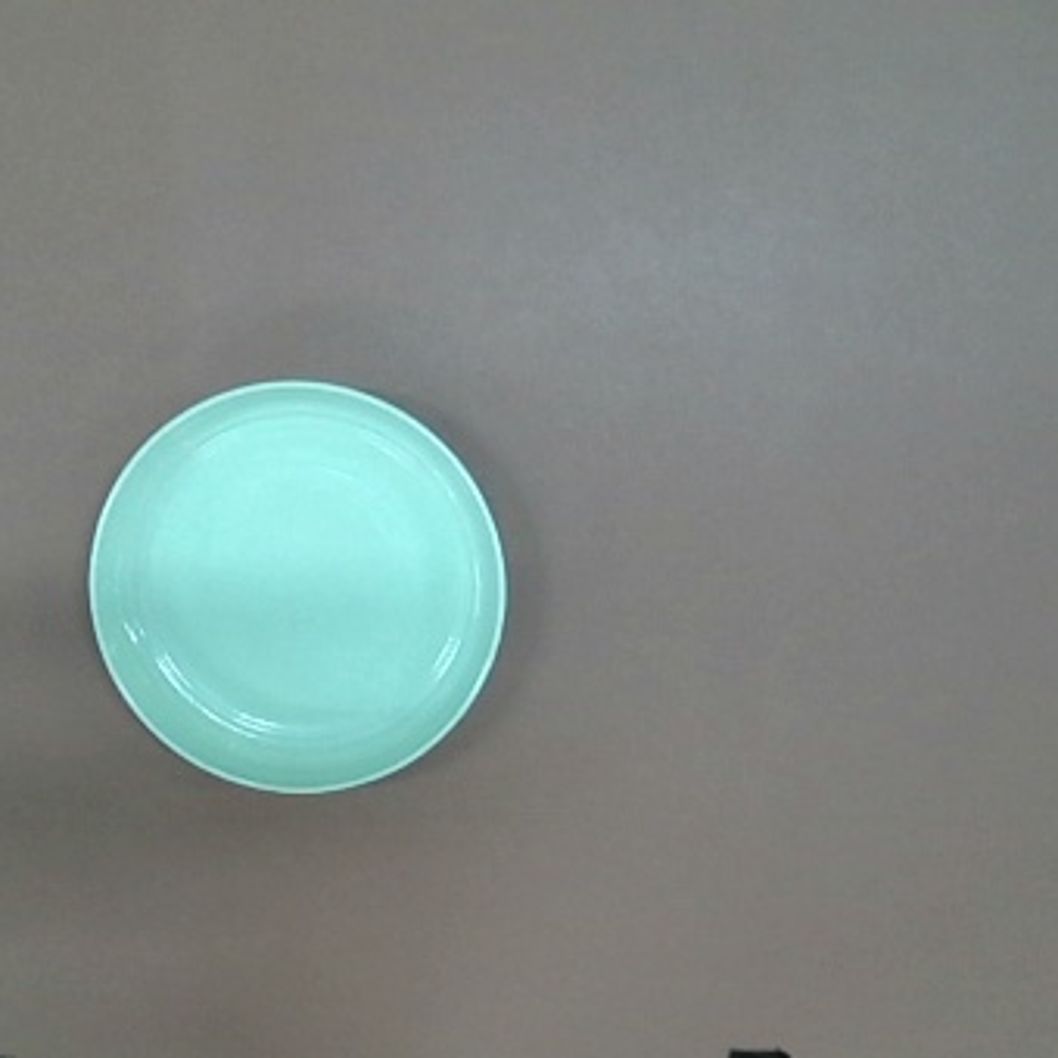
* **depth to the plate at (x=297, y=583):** 59.5 cm
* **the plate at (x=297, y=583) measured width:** 19.7 cm
